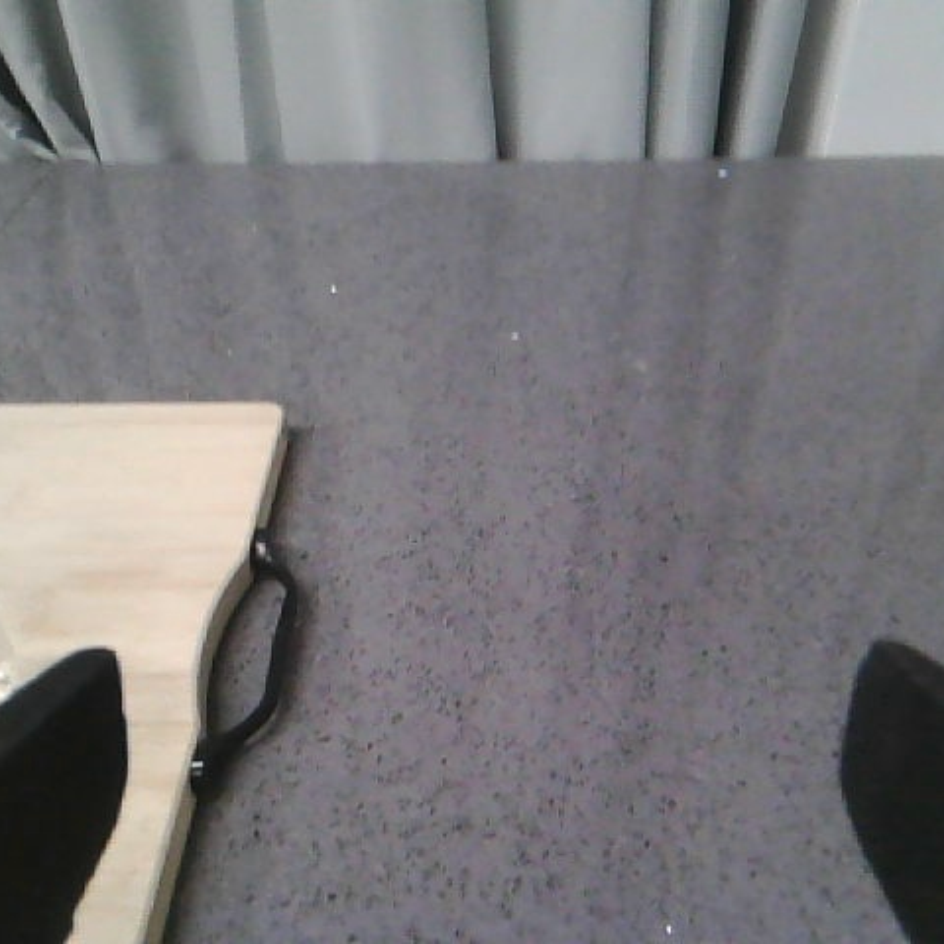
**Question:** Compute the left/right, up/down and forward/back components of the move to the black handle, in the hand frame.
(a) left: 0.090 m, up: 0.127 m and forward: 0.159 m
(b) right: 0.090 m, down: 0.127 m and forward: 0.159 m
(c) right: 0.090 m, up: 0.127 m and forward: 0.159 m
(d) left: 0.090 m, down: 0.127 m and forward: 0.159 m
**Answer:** (d)

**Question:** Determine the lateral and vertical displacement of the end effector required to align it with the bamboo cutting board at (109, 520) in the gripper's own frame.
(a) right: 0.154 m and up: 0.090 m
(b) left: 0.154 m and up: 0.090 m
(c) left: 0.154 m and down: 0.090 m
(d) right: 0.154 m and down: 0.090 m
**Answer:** (c)

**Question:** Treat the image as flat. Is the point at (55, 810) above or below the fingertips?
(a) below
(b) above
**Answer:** (a)

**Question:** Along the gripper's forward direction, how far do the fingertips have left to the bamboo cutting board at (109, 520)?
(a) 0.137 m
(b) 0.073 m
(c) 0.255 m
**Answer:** (c)

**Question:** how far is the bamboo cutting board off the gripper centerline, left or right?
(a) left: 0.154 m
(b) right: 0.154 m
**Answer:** (a)

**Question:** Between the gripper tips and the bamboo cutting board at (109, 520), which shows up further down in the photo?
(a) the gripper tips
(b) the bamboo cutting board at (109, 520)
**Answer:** (a)

